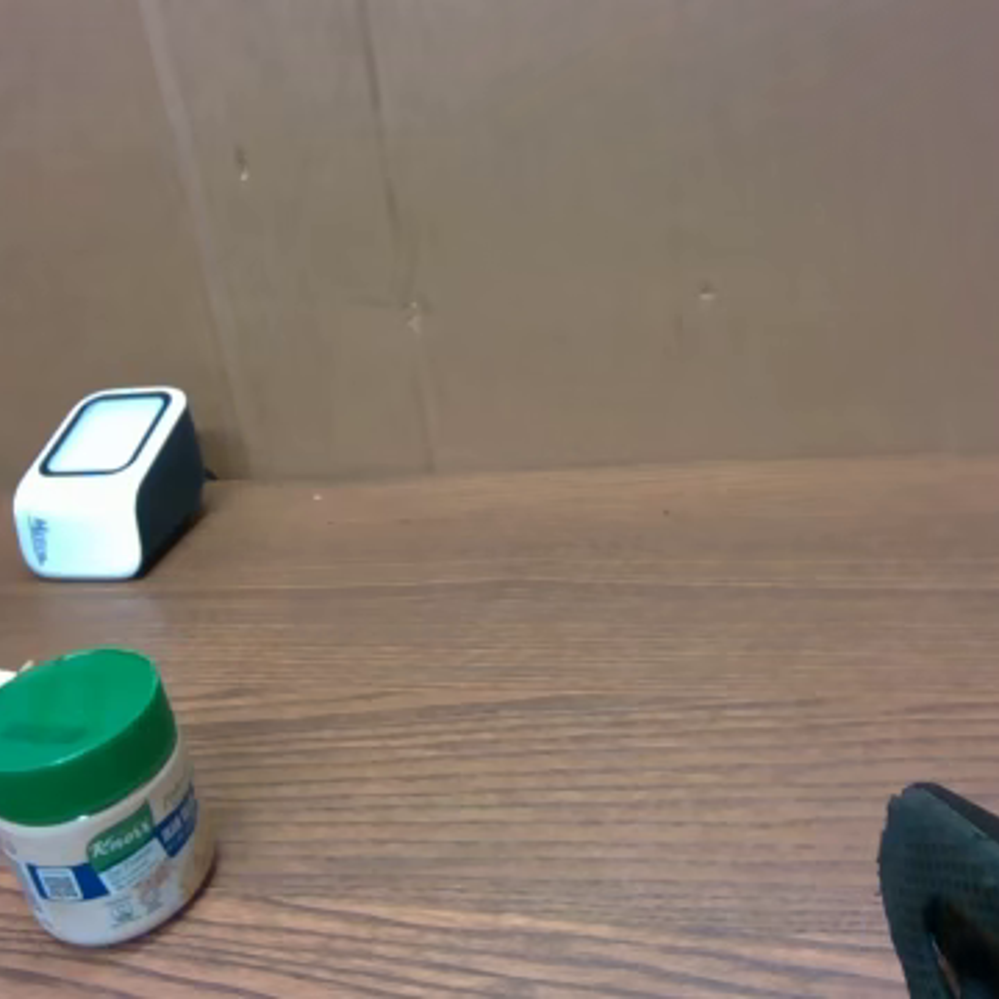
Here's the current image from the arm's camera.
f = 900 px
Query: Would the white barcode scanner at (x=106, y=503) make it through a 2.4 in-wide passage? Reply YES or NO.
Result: NO
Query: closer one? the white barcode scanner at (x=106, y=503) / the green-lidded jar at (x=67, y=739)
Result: green-lidded jar
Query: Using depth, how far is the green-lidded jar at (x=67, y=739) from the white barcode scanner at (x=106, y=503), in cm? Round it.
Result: 29
